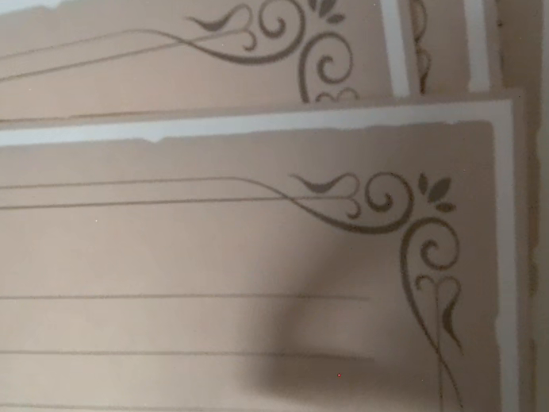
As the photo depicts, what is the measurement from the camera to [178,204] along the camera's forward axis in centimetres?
11.3

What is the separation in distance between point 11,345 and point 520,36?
0.123 metres

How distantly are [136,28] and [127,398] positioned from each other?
0.073 metres

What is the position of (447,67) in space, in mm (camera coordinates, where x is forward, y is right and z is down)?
(94, 32, -24)

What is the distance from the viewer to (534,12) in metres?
0.088

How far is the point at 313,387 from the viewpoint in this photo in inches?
4.34

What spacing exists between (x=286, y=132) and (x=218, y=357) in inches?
1.84

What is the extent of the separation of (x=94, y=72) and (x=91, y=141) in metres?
0.013

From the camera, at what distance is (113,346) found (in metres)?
0.123

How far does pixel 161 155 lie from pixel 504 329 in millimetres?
75

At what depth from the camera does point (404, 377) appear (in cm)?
10.4

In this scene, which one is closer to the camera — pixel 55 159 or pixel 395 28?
pixel 395 28

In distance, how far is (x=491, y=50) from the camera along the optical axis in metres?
0.091

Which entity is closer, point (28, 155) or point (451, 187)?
point (451, 187)

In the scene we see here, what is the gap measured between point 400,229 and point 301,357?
0.107ft

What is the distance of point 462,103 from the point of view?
0.306 feet

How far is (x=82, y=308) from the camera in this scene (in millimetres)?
124

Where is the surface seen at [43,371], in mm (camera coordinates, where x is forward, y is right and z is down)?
(129, -50, 34)

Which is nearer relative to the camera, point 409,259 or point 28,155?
point 409,259

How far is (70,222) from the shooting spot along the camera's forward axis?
0.121m

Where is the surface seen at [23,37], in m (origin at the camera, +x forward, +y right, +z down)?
(0.119, -0.051, -0.033)
